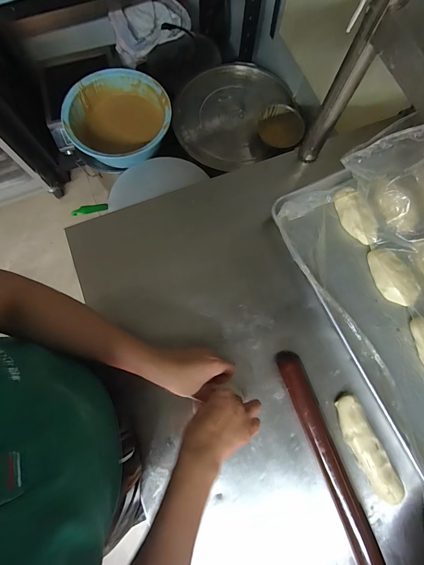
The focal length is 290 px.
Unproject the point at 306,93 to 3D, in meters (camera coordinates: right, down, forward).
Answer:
(0.344, -0.688, 1.027)

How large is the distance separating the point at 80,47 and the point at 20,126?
0.626 meters

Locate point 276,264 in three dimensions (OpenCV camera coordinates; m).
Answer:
(0.119, -0.036, 0.542)

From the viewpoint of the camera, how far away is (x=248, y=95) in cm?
112.1

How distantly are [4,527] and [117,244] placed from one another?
0.458 meters

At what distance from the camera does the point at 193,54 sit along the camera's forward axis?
1.250m

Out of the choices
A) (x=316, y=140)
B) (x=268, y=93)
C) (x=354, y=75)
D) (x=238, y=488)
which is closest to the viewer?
(x=354, y=75)

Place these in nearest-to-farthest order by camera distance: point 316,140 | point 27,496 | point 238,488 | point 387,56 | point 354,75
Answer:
1. point 27,496
2. point 387,56
3. point 354,75
4. point 238,488
5. point 316,140

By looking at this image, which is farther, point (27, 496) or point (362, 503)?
point (362, 503)

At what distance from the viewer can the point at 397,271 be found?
1.712 ft

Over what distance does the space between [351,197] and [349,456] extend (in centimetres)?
45.4

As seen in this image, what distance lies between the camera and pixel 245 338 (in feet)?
1.732

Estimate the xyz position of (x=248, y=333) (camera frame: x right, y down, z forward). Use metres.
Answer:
(0.064, 0.088, 0.529)

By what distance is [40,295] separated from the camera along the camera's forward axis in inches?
14.15

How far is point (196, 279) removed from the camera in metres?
0.559

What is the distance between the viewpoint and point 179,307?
0.545 metres

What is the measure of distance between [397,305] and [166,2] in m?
1.568

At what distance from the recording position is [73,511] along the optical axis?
24.0 centimetres

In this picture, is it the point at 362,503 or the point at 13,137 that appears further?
the point at 13,137

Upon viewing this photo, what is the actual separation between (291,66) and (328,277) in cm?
106.7

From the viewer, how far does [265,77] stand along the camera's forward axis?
1.098 meters

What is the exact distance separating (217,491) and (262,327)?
0.262 m

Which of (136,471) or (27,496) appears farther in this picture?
(136,471)
